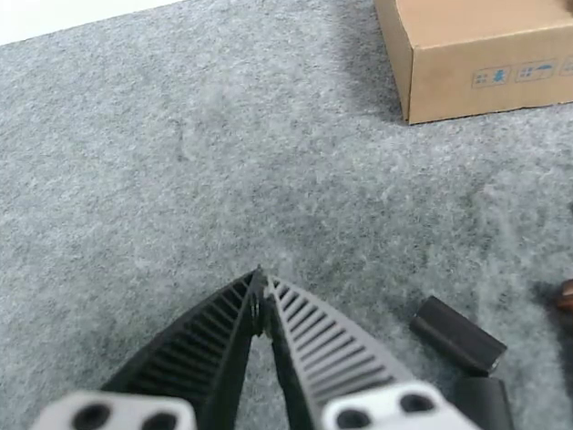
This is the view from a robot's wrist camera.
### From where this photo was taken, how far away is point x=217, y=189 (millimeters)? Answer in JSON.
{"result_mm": 247}

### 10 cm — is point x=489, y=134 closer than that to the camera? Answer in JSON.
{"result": false}

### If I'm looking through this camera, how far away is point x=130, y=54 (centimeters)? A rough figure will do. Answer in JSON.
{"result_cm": 36}

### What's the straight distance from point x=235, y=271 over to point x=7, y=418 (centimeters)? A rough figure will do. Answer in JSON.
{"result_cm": 12}

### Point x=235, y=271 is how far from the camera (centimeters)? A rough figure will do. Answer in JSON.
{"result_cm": 21}

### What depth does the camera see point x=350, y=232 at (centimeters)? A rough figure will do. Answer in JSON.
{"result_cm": 21}

